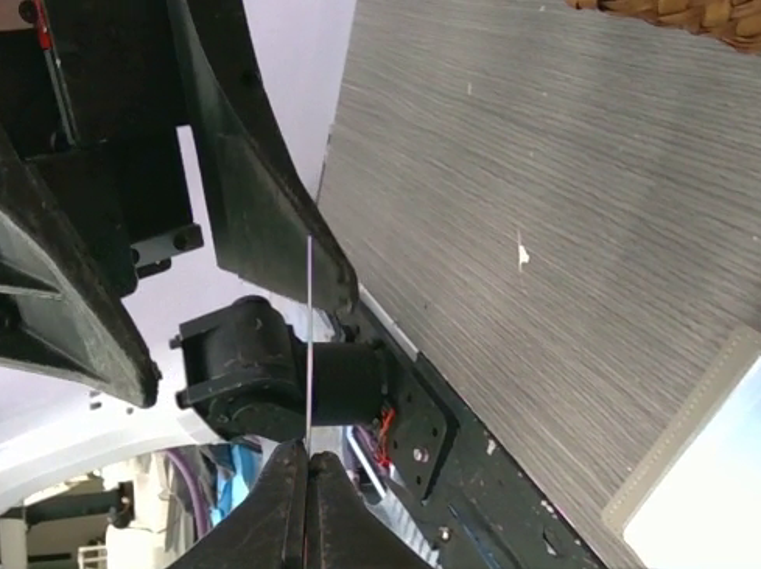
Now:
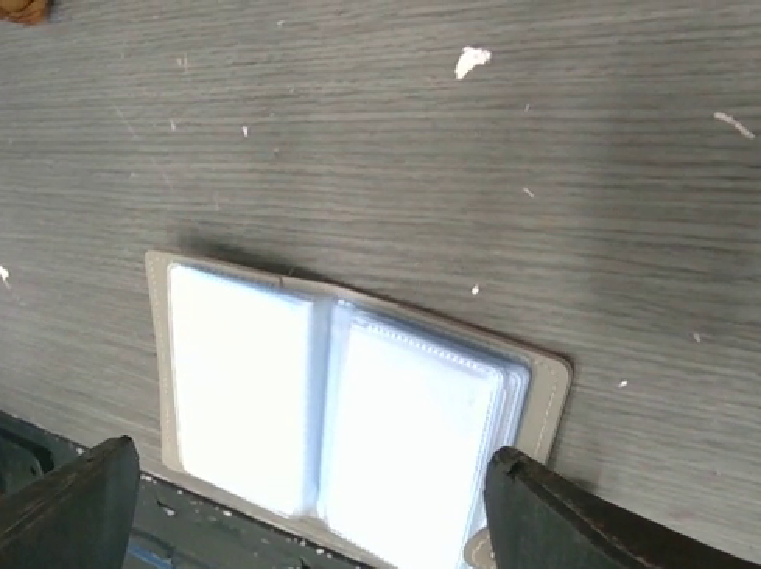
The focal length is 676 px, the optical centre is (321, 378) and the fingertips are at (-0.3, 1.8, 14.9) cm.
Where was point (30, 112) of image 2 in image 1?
[663, 131]
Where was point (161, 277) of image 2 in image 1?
[739, 358]
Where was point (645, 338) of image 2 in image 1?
out of view
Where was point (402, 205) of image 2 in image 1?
out of view
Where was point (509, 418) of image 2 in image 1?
out of view
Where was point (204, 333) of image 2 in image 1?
[746, 441]
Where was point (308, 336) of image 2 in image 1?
out of view
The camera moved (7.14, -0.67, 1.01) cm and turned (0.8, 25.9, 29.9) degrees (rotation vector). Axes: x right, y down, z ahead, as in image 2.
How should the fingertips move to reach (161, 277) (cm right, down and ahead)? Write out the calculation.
In image 1: (739, 358)
Lens distortion: small
With the camera's turn undone = (739, 358) rotated by (-0.8, -25.9, -29.9) degrees = (350, 264)
Parallax in x = 350 - 161 = 189 px
Pixels from centre = 350 - 321 = 29 px
Depth = (focal length · move right - pixels from centre · move ahead) / parallax = (676 · 7.14 - 29 · 1.01) / 189 = (4826.64 - 29.29) / 189 = 4797.35 / 189 = 25.4 cm
Right of the camera = (x - centre x) · depth / focal length = (161 - 321) · 25.4 / 676 = -6.0 cm
Down from the camera = (y - centre y) · depth / focal length = (277 - 378) · 25.4 / 676 = -3.8 cm
From the fingertips = (right, down, depth) - fingertips = (-6.0, -3.8, 25.4) - (-0.3, 1.8, 14.9) = (-5.7, -5.6, 10.5) cm
Is that point where the fingertips would close? no
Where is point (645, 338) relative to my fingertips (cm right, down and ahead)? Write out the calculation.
In image 1: out of view, so can't triangulate
Estimated depth ≈ 17.8 cm
Right of the camera = (x - centre x) · depth / focal length = (645 - 321) · 17.8 / 676 = 8.5 cm
Down from the camera = (y - centre y) · depth / focal length = (338 - 378) · 17.8 / 676 = -1.1 cm
From the fingertips = (right, down, depth) - fingertips = (8.5, -1.1, 17.8) - (-0.3, 1.8, 14.9) = (8.8, -2.9, 2.9) cm
Is that point where the fingertips would close? no
